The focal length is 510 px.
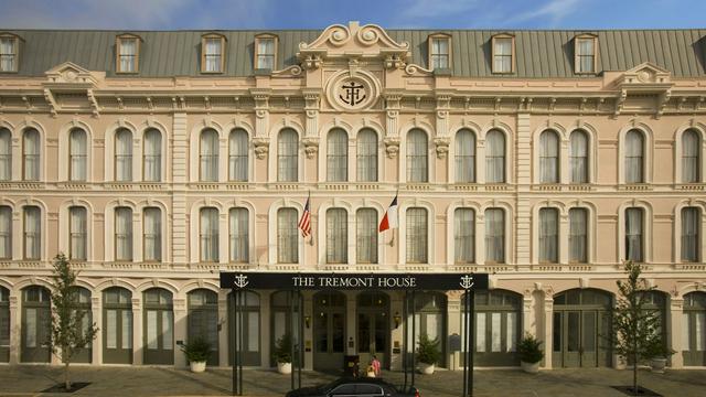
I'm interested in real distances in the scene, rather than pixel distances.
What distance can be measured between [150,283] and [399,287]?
37.8ft

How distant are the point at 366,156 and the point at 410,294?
6.52 m

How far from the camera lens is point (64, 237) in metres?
23.4

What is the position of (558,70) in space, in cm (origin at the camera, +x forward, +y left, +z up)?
(2395, -962, 601)

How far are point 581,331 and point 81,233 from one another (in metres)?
23.4

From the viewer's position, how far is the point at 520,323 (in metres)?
23.3

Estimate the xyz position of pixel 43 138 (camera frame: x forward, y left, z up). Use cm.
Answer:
(2350, 1419, 276)

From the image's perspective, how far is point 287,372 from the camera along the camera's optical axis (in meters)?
22.3

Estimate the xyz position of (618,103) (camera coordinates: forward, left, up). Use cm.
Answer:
(2270, -1176, 423)

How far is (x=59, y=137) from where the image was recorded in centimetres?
2348

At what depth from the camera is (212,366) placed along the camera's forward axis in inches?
915

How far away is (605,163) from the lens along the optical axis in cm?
2312

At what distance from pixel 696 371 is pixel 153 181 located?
1018 inches

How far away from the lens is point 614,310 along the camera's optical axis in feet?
69.1

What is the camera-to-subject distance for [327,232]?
2311 cm

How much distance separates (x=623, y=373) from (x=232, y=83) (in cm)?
2156

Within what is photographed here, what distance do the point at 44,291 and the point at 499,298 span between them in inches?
827

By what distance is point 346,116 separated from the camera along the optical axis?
2314 centimetres
